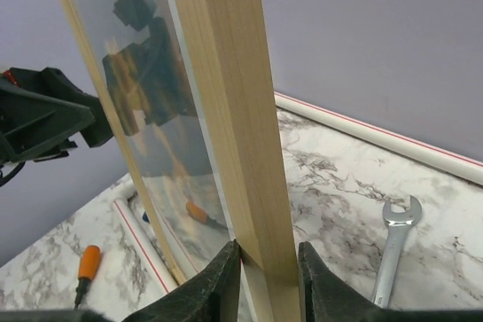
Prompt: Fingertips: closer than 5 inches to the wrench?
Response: No

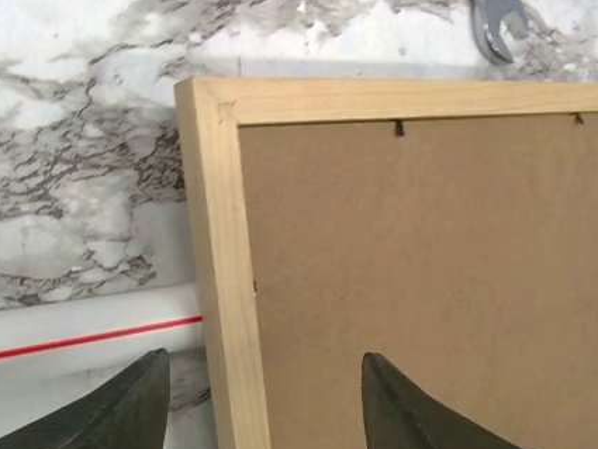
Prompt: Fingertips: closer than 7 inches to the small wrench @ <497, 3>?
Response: No

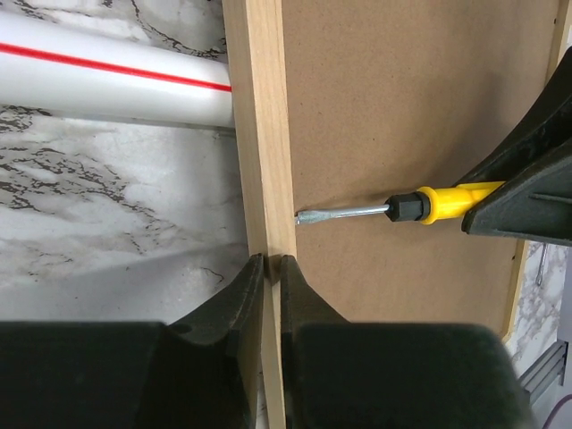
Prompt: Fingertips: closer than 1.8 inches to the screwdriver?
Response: No

